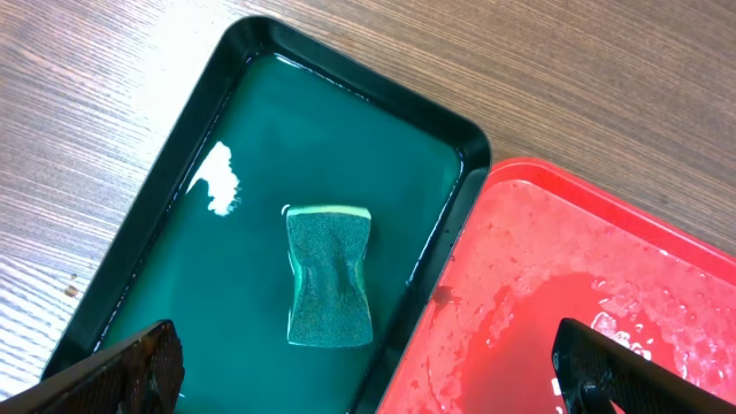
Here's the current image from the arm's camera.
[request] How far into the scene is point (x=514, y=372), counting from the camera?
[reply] 10.9 in
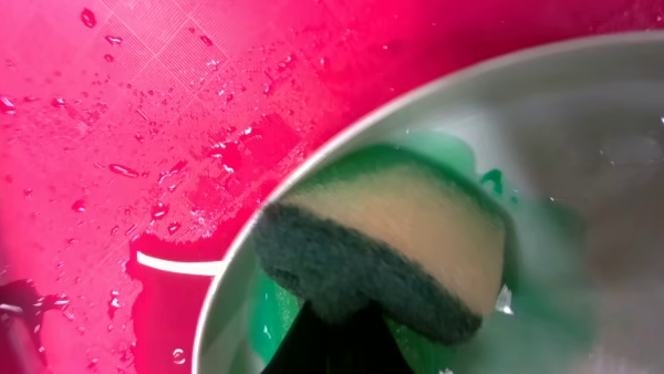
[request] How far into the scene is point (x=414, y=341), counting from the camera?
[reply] 3.8 in
